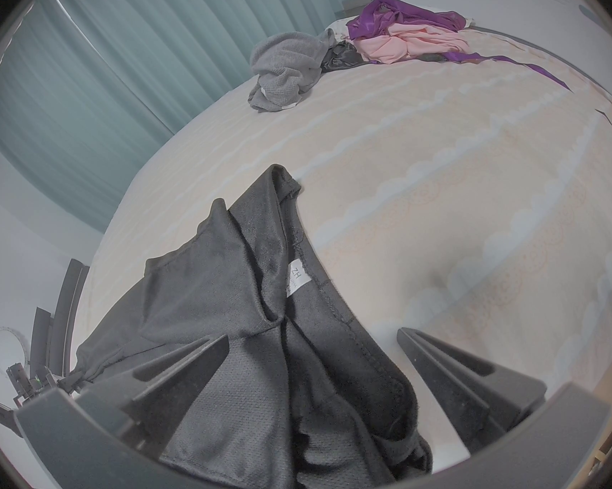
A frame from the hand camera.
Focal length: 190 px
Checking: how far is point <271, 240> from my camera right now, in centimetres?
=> About 13.0 cm.
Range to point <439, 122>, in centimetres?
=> 13.2 cm or so.
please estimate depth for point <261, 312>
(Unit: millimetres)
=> Depth: 98 mm.
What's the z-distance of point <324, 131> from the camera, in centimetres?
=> I'd say 19.1 cm.
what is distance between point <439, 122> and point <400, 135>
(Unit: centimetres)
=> About 4.6 cm apart.
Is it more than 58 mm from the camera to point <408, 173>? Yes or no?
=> Yes.
